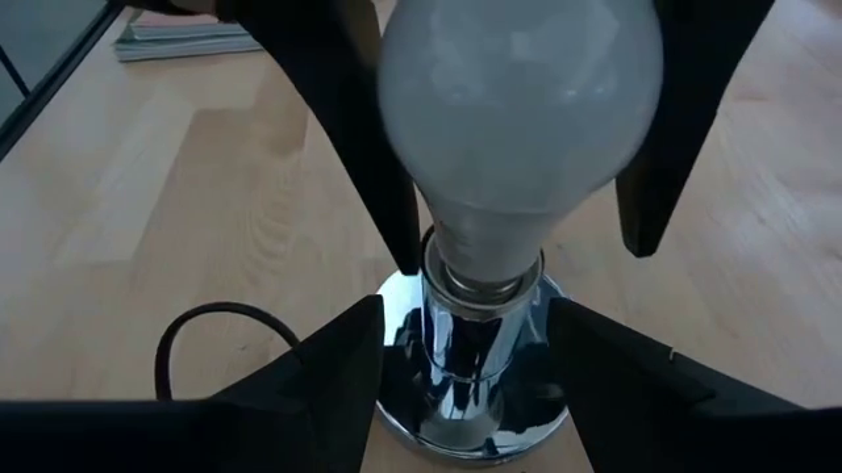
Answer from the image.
What is the fingertip distance to the chrome socket at 476,344 in centimeters? No need to be exact. Digits only. Answer: 4
what's the in-plane offset to the lightbulb at 520,92 from the tool tip's line
(in centimeters) No need to be exact. Answer: 0 right / 5 up
Depth estimate for the lightbulb at 520,92, please. (in centimeters) No need to be exact. Digits only. Answer: 7
